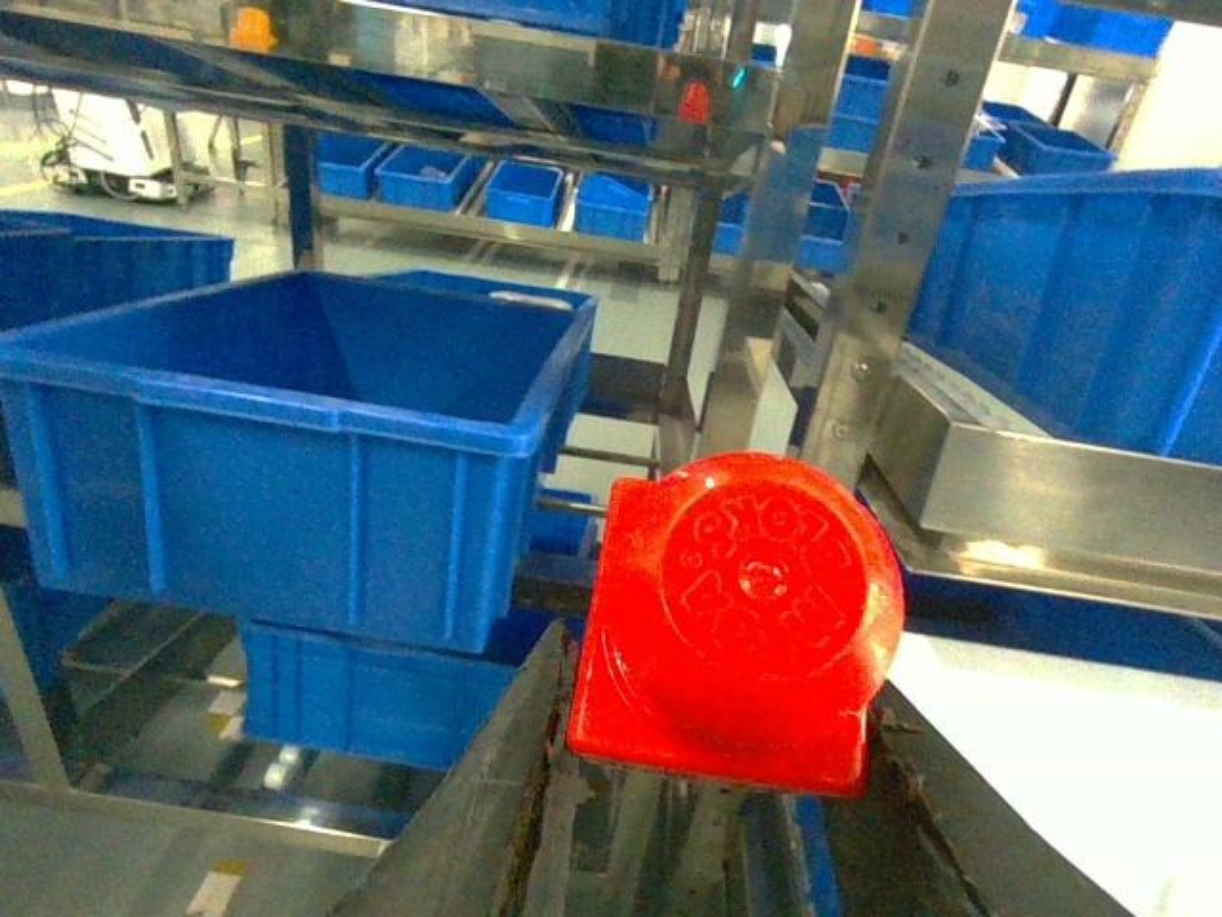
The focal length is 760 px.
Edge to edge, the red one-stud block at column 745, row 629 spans 3.0 centimetres.
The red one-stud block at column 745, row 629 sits 7.2 centimetres from the camera.
